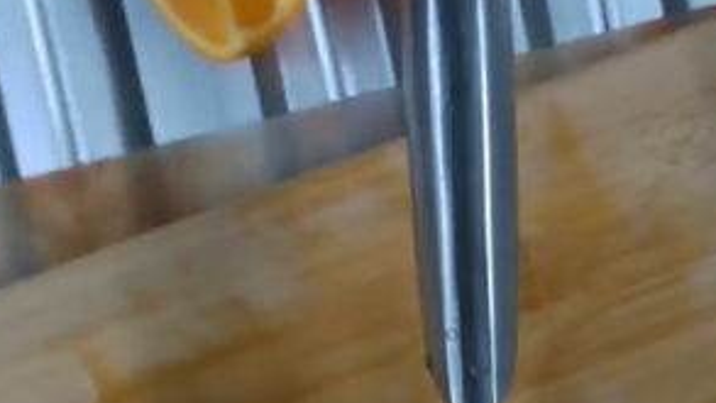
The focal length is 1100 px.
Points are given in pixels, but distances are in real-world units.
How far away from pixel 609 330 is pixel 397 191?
0.233 feet

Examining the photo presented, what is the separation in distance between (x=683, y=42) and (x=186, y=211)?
150 mm

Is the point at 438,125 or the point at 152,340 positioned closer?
the point at 438,125

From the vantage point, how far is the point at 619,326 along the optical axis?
301 mm

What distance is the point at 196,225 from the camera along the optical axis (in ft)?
1.035

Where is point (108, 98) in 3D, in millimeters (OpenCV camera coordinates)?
(-72, -30, 334)

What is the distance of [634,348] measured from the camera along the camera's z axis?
30.0 centimetres

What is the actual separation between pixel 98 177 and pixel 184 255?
3.9 cm

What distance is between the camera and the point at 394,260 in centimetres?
30.8

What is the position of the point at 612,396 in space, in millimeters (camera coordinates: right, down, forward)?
(71, 55, 301)

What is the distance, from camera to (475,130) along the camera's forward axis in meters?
0.157

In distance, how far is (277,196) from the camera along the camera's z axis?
1.024 ft

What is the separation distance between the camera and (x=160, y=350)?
31.7 centimetres

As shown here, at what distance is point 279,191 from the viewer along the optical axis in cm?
31.2

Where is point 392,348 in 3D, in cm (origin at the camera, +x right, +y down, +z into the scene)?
(0.9, 4.1, 30.9)

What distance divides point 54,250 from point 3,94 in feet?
0.157

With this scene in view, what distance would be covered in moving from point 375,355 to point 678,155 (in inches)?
3.99

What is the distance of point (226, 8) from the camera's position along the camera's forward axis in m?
0.295

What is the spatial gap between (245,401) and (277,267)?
0.128ft
